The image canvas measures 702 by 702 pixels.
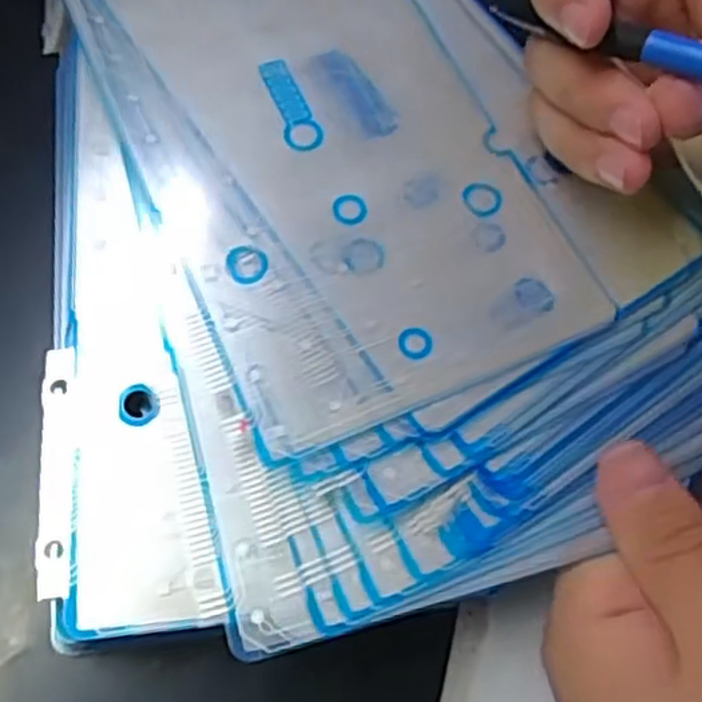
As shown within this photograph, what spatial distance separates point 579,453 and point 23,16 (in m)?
0.414

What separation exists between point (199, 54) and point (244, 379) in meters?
0.112

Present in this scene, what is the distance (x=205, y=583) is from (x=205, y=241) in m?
0.092

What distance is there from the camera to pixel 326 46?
0.886ft

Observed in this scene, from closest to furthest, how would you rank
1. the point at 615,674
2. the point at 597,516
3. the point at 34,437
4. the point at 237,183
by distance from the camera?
the point at 615,674 < the point at 597,516 < the point at 237,183 < the point at 34,437

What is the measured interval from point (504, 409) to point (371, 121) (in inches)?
3.93

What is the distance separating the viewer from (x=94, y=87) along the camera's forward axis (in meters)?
0.260

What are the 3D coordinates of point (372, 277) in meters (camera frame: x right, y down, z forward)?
(0.006, -0.021, 0.239)

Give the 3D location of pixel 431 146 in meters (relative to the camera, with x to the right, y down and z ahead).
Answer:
(0.025, -0.064, 0.260)

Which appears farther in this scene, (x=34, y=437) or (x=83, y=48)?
(x=34, y=437)

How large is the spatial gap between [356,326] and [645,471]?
8.1 centimetres

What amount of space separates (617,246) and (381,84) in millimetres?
89

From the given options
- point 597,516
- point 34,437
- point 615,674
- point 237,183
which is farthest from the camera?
point 34,437

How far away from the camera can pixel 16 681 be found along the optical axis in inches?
24.34

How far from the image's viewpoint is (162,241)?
0.239 meters

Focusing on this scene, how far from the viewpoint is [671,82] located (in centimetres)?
21.4

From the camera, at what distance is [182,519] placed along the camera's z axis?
21.8 centimetres

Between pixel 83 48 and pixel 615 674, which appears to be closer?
pixel 615 674

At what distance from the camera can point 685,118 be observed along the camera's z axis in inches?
8.39

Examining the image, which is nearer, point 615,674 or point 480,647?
point 615,674

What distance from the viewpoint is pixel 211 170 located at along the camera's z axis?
0.812ft

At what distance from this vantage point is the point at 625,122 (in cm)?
21.8

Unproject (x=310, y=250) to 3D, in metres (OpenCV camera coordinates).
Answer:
(-0.012, -0.029, 0.240)
